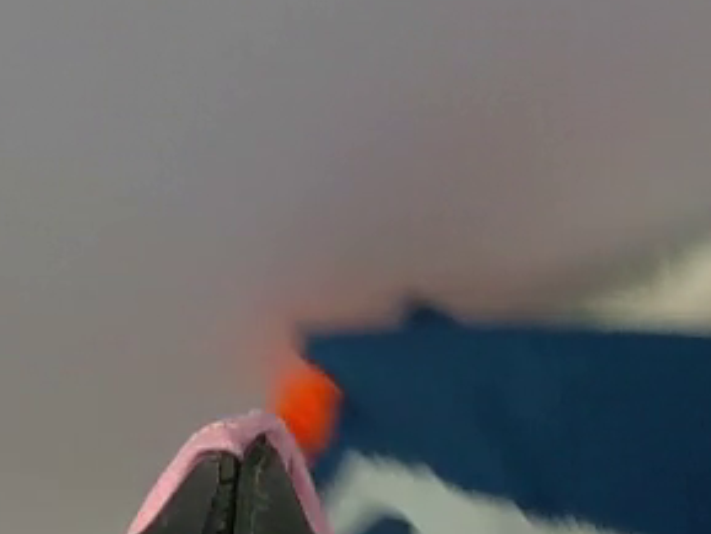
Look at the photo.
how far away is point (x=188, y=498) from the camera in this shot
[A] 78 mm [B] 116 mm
B
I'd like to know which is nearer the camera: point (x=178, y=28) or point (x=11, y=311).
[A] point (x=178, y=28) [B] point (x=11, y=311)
A
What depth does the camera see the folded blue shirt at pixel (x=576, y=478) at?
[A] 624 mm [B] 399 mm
B
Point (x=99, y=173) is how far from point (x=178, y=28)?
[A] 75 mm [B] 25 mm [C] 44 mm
A
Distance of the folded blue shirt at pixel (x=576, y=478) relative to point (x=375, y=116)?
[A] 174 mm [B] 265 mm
A
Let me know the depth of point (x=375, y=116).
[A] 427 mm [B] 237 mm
A
